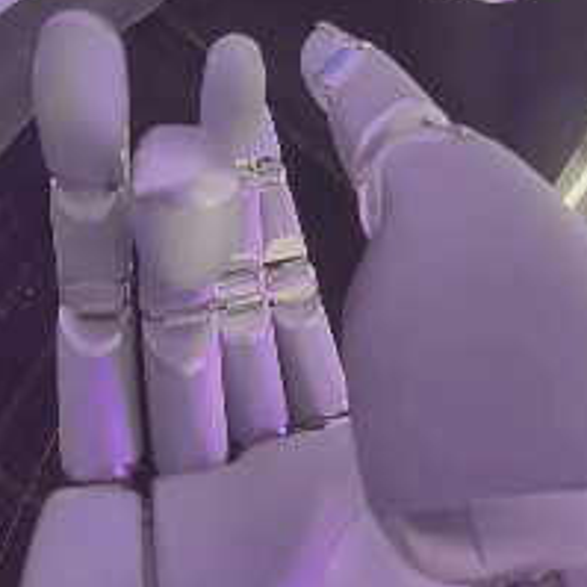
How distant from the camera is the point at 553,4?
2.924ft

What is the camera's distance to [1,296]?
0.640 m

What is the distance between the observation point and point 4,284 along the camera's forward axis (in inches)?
25.41

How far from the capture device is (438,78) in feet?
3.523

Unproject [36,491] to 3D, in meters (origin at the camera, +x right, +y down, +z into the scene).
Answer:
(-0.466, 0.302, 0.636)

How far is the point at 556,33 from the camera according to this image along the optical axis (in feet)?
3.091

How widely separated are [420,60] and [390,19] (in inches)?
5.52

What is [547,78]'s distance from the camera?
1.028m

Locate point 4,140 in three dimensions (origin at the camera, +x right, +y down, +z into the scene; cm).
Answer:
(-21.9, -7.8, 24.8)

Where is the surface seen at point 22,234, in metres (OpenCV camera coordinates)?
(-0.532, -0.067, 0.688)

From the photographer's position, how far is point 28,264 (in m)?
0.694

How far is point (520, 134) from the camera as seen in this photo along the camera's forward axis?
115.3 centimetres

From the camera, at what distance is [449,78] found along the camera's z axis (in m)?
1.068
